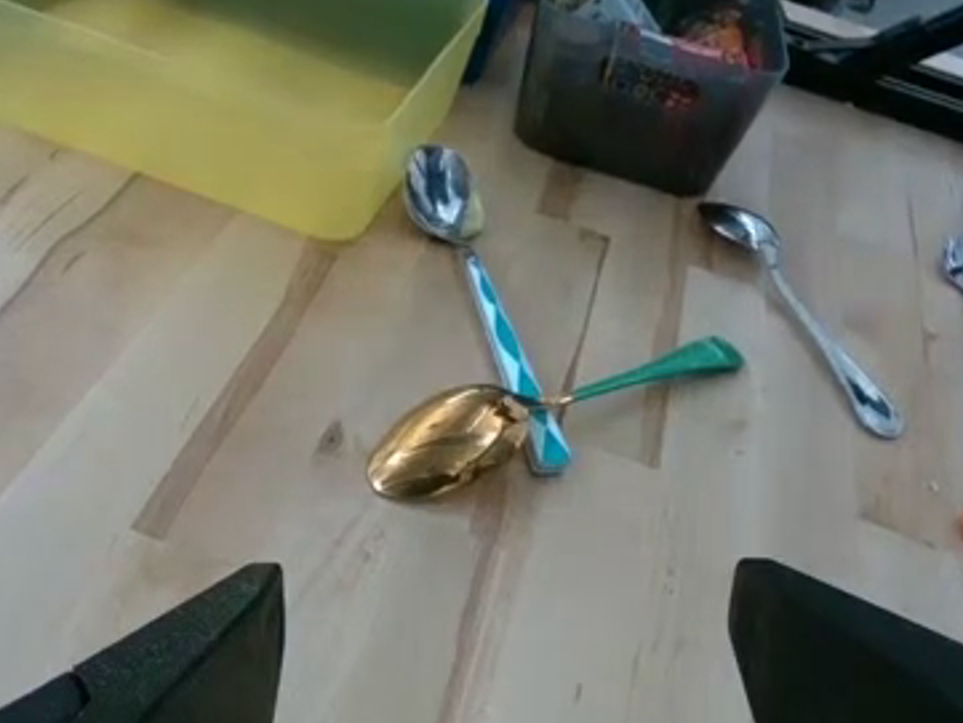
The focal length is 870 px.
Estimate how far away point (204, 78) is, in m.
0.37
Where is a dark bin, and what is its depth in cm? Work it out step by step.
Location: (636, 108)
Opposite edges: (532, 43), (768, 88)
Size in pixels = √((768 - 532)² + (88 - 43)²) = 240 px
Physical size ≈ 12.8 cm
Depth = focal length × physical size / size in pixels = 870 × 12.8 / 240 = 46.4 cm
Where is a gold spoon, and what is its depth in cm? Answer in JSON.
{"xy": [460, 433], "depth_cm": 32.4}
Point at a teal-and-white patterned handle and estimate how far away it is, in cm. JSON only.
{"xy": [548, 446], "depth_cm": 33.8}
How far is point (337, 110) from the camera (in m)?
0.49
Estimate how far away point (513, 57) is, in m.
0.57
